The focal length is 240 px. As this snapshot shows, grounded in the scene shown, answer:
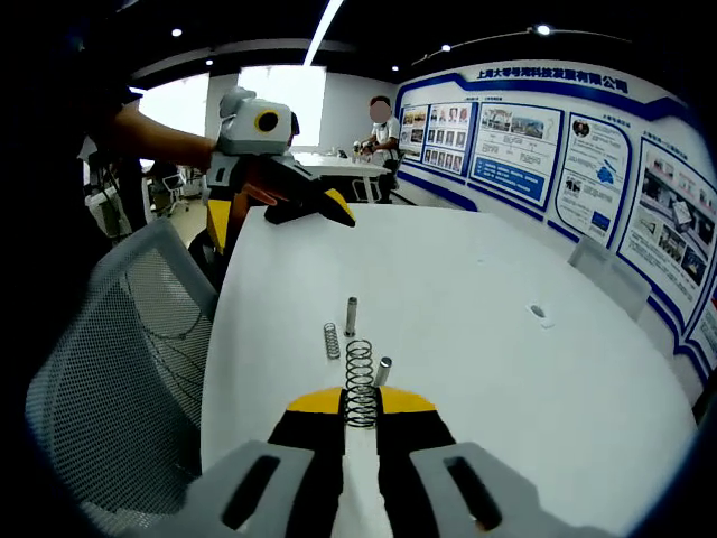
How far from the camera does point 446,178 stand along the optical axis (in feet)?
9.822

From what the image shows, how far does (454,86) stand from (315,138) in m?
2.698

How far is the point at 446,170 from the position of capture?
2.963 metres

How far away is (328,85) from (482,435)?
16.559ft

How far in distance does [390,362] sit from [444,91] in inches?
153.24

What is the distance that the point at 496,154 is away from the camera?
2.073m

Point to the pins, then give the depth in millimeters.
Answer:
(350,315), 294 millimeters

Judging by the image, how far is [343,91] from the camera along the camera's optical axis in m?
3.527

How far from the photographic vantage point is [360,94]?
3.647m

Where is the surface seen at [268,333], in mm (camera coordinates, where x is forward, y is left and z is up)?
(294, 126, -75)

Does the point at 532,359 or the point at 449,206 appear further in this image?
the point at 449,206

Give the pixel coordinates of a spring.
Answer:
(360, 371)

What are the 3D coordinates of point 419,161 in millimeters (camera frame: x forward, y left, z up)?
(3530, -949, 1922)

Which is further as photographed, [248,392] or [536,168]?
[536,168]

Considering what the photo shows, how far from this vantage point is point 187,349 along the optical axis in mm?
254

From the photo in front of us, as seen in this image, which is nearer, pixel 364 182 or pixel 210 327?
pixel 210 327

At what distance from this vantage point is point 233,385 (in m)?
0.217

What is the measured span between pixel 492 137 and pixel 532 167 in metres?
0.673

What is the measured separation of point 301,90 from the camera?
3301 mm

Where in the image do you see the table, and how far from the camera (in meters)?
[482, 337], 0.328 meters
